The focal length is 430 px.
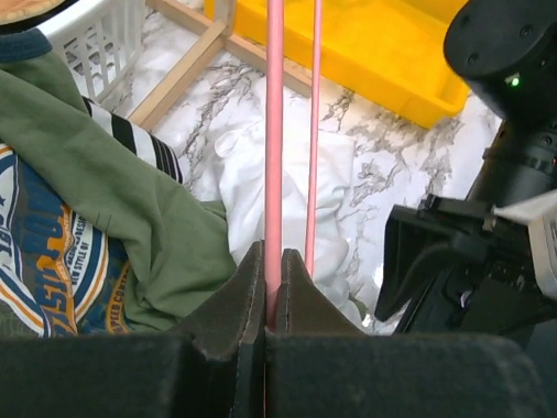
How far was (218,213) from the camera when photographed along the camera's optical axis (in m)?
0.425

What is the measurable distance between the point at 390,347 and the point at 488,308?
324 mm

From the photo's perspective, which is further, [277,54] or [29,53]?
[29,53]

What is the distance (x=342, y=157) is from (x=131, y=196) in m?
0.252

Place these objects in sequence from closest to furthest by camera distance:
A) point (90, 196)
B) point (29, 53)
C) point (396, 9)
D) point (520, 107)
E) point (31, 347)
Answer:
1. point (31, 347)
2. point (520, 107)
3. point (29, 53)
4. point (90, 196)
5. point (396, 9)

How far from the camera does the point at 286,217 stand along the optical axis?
42.2 cm

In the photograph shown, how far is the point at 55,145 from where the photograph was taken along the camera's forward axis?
1.081 feet

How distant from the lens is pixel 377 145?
21.59 inches

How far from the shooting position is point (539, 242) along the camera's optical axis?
19.7 centimetres

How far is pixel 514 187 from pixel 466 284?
0.265 meters

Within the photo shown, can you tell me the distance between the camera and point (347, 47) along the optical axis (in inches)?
23.81

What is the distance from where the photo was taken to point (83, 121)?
339 mm

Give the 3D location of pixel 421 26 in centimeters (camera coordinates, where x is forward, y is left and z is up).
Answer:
(65.3, -22.1, 28.3)

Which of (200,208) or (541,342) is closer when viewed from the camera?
(200,208)

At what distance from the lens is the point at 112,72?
47.0 cm

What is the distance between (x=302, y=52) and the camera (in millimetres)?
544

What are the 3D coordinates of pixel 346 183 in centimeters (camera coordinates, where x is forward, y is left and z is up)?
(47.6, -7.5, 2.9)

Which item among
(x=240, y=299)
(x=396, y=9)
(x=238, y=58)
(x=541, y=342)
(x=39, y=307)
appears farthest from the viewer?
(x=396, y=9)

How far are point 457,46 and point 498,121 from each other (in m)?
0.445

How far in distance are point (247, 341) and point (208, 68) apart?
0.519 metres

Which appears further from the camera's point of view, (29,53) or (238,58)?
(238,58)

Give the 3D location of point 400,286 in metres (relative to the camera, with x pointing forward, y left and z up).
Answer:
(0.294, -0.084, -0.054)

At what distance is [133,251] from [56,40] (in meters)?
0.173
